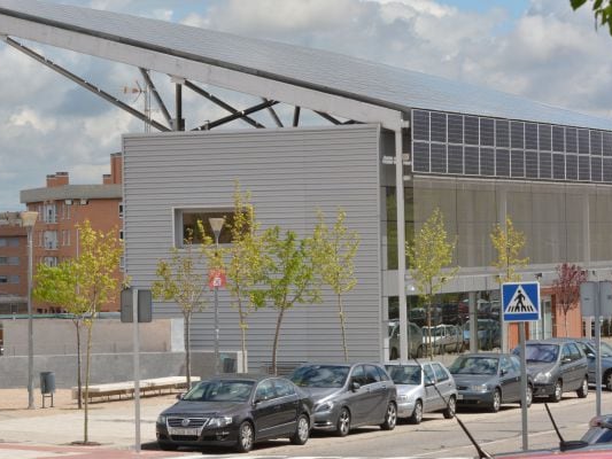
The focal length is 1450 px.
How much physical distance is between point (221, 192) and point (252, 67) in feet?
13.6

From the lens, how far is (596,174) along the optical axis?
2248 inches

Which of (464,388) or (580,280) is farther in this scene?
(580,280)

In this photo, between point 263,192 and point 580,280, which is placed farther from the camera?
point 580,280

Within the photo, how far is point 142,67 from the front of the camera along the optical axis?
45683 millimetres

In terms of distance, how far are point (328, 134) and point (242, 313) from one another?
20.1ft

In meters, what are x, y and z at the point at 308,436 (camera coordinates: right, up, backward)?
(0.04, -3.98, -27.84)

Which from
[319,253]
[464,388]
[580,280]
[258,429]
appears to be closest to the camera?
[258,429]

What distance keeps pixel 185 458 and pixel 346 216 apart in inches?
819

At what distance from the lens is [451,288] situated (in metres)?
48.3

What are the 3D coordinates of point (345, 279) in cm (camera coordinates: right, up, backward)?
(117, -150, -4356)

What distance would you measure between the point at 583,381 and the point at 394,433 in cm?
1082

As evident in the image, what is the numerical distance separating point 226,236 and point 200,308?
12.7ft

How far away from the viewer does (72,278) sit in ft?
109

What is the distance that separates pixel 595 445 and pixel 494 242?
44.1 meters

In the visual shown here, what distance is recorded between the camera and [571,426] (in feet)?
96.1

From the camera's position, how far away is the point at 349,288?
141ft

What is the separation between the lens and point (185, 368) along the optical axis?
43.9 metres

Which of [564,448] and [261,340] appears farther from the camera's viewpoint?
[261,340]

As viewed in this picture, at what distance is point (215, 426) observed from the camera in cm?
2523

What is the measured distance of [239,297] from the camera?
41167 mm

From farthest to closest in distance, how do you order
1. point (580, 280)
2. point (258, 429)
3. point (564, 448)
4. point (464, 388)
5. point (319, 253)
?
point (580, 280) > point (319, 253) > point (464, 388) > point (258, 429) > point (564, 448)

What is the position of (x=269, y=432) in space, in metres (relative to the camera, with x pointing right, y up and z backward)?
(-0.67, -3.68, -26.35)
